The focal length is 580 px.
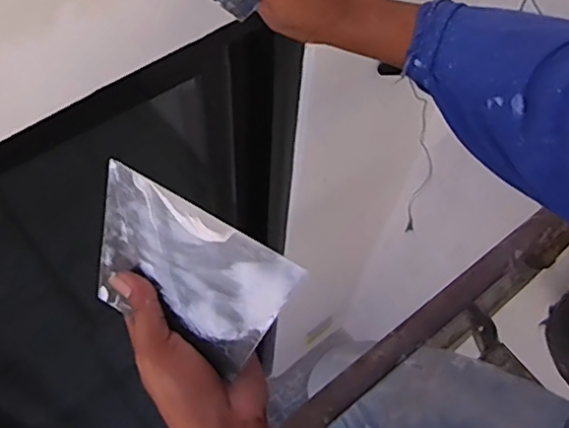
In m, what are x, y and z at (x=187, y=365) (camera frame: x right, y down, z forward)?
(-0.061, 0.095, 0.368)

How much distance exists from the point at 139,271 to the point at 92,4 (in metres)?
0.287

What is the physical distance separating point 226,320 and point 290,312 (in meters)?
1.932

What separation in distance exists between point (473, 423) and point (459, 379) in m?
0.050

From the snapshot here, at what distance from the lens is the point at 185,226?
0.368 m

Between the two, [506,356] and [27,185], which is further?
[27,185]

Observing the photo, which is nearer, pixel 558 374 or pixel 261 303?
pixel 261 303

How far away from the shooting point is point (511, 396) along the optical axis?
1.891 ft

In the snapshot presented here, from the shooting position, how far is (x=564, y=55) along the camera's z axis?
394mm

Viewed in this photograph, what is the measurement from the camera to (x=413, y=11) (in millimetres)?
524

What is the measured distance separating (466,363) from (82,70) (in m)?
0.508

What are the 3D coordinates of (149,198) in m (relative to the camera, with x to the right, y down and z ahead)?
(-0.088, -0.010, 0.378)

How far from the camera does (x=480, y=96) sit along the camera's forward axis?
45.6 cm

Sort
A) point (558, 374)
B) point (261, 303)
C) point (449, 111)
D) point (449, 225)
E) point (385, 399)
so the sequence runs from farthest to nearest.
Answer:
1. point (449, 225)
2. point (558, 374)
3. point (385, 399)
4. point (449, 111)
5. point (261, 303)

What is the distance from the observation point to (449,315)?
1.681 ft

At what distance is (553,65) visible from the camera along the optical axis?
0.398 m

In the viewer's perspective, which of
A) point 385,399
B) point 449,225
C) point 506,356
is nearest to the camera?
point 385,399

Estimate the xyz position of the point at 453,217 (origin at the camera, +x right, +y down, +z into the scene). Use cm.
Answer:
(43.1, 0.9, 149.1)

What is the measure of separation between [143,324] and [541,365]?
124.1cm

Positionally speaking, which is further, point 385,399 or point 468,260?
point 468,260

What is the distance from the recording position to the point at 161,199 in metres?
0.373

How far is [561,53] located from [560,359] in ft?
3.369

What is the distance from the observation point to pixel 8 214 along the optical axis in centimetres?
155.0
